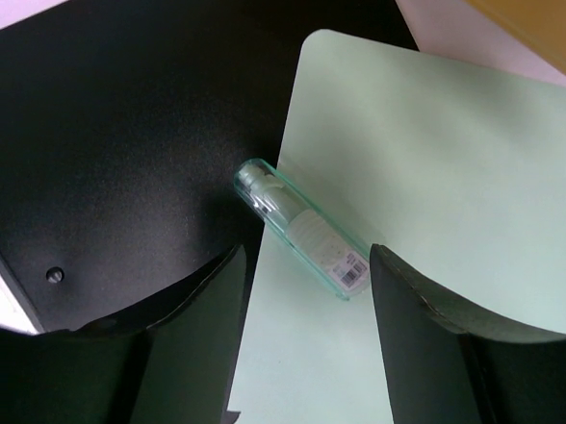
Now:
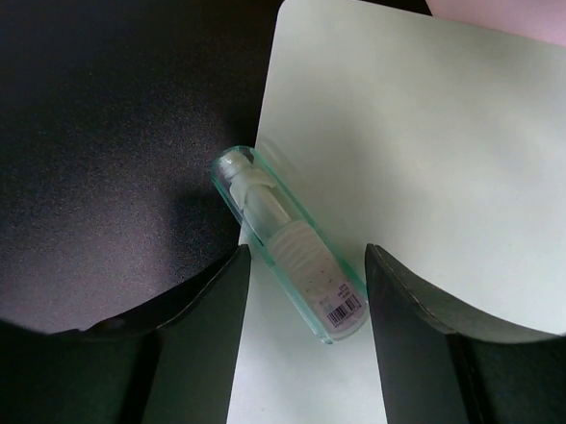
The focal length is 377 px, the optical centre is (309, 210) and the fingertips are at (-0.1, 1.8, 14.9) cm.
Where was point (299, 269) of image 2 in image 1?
[313, 247]
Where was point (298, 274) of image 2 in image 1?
[313, 250]
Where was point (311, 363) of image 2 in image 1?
[326, 319]
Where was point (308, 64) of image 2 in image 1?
[322, 91]
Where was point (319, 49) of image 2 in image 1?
[331, 78]
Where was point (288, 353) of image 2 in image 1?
[305, 311]
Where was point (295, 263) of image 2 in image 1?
[309, 243]
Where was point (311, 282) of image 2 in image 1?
[324, 255]
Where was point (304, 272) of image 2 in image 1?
[318, 248]
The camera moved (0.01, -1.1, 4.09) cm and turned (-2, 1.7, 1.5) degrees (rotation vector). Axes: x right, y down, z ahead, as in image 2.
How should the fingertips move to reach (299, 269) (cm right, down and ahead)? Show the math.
In image 1: (313, 247)
Lens distortion: small
Without the rotation = (313, 247) rotated by (2, -1.7, -1.5) degrees = (303, 234)
Parallax in y = 234 - 269 = -35 px
Pixels from centre = 234 - 210 = 24 px
Depth = (focal length * move down - pixels from centre * move ahead) / parallax = (377 * (-1.1) - 24 * 4.09) / (-35) = (-414.7 - 98.16) / (-35) = -512.86 / (-35) = 14.7 cm
Right of the camera = (x - centre x) * depth / focal length = (299 - 309) * 14.7 / 377 = -0.4 cm
Down from the camera = (y - centre y) * depth / focal length = (269 - 210) * 14.7 / 377 = 2.3 cm
From the fingertips = (right, down, depth) - fingertips = (-0.4, 2.3, 14.7) - (-0.1, 1.8, 14.9) = (-0.3, 0.5, -0.2) cm
Between the fingers? yes
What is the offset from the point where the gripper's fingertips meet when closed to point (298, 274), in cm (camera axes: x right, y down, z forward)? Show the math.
In image 1: (313, 250)
Lens distortion: small
Without the rotation = (313, 250) rotated by (2, -1.7, -1.5) degrees = (303, 237)
Parallax in y = 237 - 274 = -37 px
Pixels from centre = 237 - 210 = 27 px
Depth = (focal length * move down - pixels from centre * move ahead) / parallax = (377 * (-1.1) - 27 * 4.09) / (-37) = (-414.7 - 110.43) / (-37) = -525.13 / (-37) = 14.2 cm
Right of the camera = (x - centre x) * depth / focal length = (298 - 309) * 14.2 / 377 = -0.4 cm
Down from the camera = (y - centre y) * depth / focal length = (274 - 210) * 14.2 / 377 = 2.4 cm
From the fingertips = (right, down, depth) - fingertips = (-0.4, 2.4, 14.2) - (-0.1, 1.8, 14.9) = (-0.3, 0.6, -0.7) cm
Between the fingers? yes
